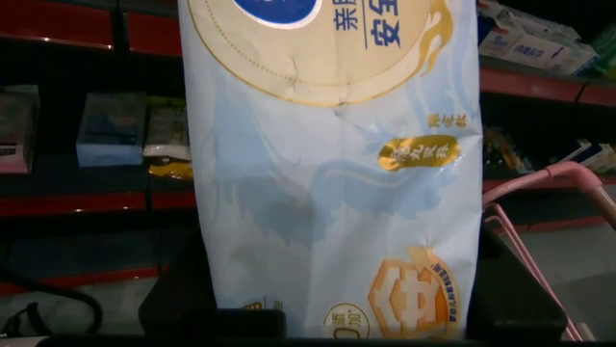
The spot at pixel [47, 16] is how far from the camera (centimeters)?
The depth is 31.5 cm.
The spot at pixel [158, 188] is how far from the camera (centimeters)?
The depth is 68.6 cm.
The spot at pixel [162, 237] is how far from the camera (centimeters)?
The depth is 102.7 cm.
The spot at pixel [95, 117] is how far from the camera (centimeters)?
The depth is 68.0 cm.
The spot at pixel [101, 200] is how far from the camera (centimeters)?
The depth is 65.8 cm.
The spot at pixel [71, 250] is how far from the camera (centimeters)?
The depth is 94.0 cm.
